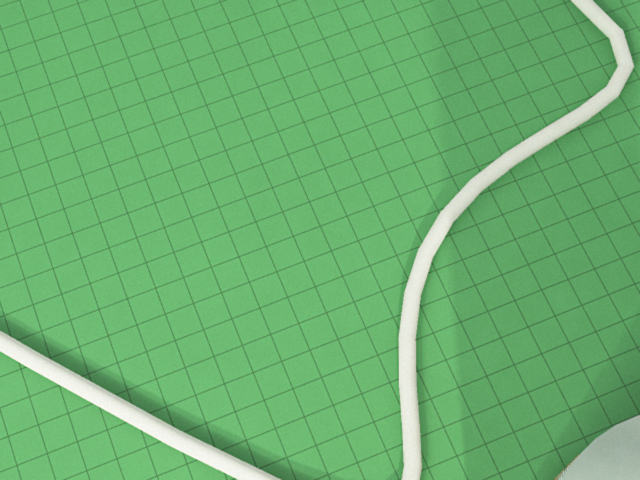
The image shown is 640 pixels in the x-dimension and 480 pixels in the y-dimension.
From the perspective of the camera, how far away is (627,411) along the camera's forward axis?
0.334 m

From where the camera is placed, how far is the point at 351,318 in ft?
1.137

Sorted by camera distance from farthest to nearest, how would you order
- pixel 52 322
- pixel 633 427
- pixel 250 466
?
pixel 52 322
pixel 250 466
pixel 633 427

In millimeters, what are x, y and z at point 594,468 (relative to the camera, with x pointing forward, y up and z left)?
(208, -43, -52)

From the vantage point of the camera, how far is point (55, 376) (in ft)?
1.098

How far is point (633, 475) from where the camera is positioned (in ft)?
0.645

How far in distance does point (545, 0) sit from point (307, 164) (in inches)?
4.21

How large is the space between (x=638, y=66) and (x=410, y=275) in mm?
114

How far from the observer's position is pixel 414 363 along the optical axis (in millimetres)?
336

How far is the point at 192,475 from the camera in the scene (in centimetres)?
32.8

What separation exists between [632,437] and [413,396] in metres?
0.127

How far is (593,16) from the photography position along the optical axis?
0.385 metres

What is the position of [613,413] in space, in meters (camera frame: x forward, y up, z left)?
(0.334, -0.053, -0.089)

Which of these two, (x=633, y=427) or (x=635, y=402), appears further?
(x=635, y=402)

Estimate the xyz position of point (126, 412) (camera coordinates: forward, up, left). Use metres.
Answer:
(0.330, -0.052, 0.058)

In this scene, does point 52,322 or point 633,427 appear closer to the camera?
point 633,427

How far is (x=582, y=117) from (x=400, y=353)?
104 mm

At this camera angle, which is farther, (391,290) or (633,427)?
(391,290)

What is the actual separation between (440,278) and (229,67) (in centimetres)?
10.5

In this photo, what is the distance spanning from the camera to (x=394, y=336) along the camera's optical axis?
34.4 centimetres

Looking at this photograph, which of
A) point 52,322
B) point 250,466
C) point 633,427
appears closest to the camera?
point 633,427

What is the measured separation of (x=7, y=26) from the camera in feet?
1.279

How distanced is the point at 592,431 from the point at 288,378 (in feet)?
0.307
